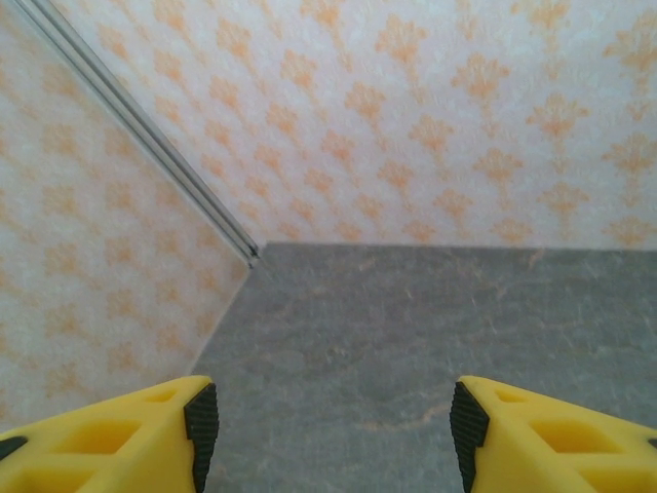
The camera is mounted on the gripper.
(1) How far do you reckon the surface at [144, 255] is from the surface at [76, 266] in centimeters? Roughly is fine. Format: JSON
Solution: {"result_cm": 12}
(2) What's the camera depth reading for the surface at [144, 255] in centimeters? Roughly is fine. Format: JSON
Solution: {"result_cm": 75}
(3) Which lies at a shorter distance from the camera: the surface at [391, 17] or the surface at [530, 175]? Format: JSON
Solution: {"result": "surface at [391, 17]"}
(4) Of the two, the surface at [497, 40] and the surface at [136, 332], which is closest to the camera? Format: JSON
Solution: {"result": "surface at [497, 40]"}
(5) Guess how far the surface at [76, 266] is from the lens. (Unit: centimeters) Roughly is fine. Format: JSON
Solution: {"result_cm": 65}
